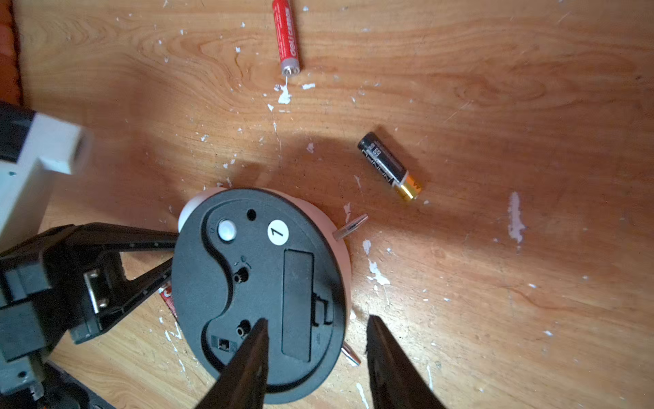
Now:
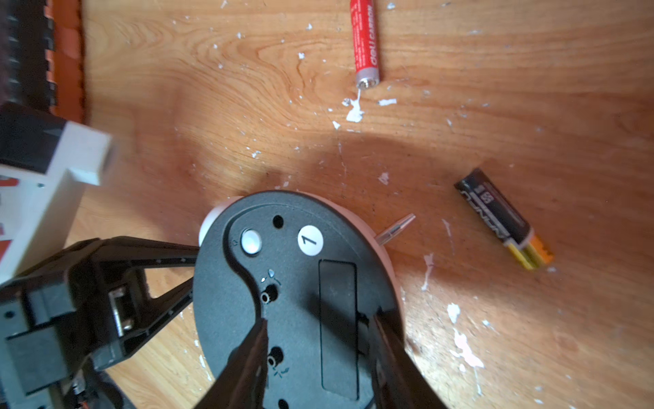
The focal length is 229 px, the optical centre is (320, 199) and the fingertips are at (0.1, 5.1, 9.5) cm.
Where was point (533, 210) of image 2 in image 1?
[410, 160]
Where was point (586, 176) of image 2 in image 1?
[440, 132]
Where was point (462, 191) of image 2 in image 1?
[362, 150]
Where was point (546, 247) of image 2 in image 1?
[415, 183]
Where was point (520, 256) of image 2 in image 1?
[402, 192]
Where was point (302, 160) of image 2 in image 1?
[245, 139]
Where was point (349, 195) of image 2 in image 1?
[285, 165]
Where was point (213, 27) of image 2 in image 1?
[157, 24]
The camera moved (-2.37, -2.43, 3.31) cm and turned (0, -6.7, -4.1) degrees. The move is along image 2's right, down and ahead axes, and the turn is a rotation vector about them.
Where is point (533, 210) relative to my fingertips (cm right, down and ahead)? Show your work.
In image 1: (410, 160)
Lens distortion: small
Without the rotation = (410, 160) rotated by (0, 6.7, 4.1) degrees = (445, 166)
Shift in x = 445 - 533 = -88 px
Pixels from centre = 445 - 320 = 125 px
Depth = (focal length * move right - pixels from centre * move ahead) / shift = (229 * (-2.37) - 125 * 3.31) / (-88) = (-542.73 - 413.75) / (-88) = -956.48 / (-88) = 10.9 cm
Right of the camera = (x - centre x) * depth / focal length = (533 - 320) * 10.9 / 229 = 10.1 cm
Down from the camera = (y - centre y) * depth / focal length = (210 - 199) * 10.9 / 229 = 0.5 cm
From the fingertips = (right, down, depth) - fingertips = (10.1, 0.5, 10.9) - (0.1, 5.1, 9.5) = (10.0, -4.6, 1.4) cm
Between the fingers? no
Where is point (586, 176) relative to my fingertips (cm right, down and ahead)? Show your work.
In image 1: (440, 132)
Lens distortion: small
Without the rotation = (440, 132) rotated by (0, 6.7, 4.1) degrees = (482, 137)
Shift in x = 482 - 586 = -104 px
Pixels from centre = 482 - 320 = 162 px
Depth = (focal length * move right - pixels from centre * move ahead) / shift = (229 * (-2.37) - 162 * 3.31) / (-104) = (-542.73 - 536.22) / (-104) = -1078.95 / (-104) = 10.4 cm
Right of the camera = (x - centre x) * depth / focal length = (586 - 320) * 10.4 / 229 = 12.1 cm
Down from the camera = (y - centre y) * depth / focal length = (176 - 199) * 10.4 / 229 = -1.0 cm
From the fingertips = (right, down, depth) - fingertips = (12.1, -1.0, 10.4) - (0.1, 5.1, 9.5) = (12.0, -6.1, 0.9) cm
Between the fingers? no
